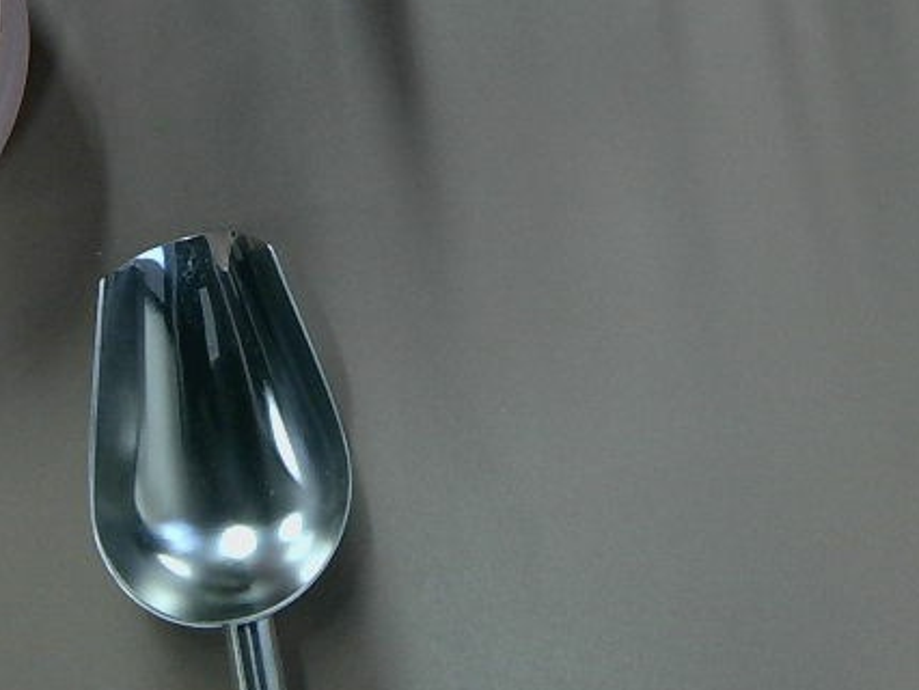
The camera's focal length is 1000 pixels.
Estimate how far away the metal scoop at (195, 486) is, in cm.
37.5
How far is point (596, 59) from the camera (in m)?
0.409
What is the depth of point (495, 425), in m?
0.401
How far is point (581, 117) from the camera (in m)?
0.408
